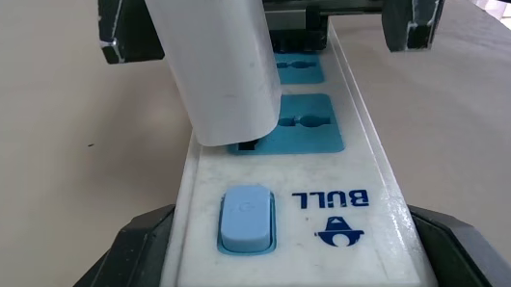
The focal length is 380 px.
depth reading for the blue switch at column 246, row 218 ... 9 cm
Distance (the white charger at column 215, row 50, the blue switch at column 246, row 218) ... 4 cm
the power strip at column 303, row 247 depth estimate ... 8 cm
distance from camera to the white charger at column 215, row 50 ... 8 cm
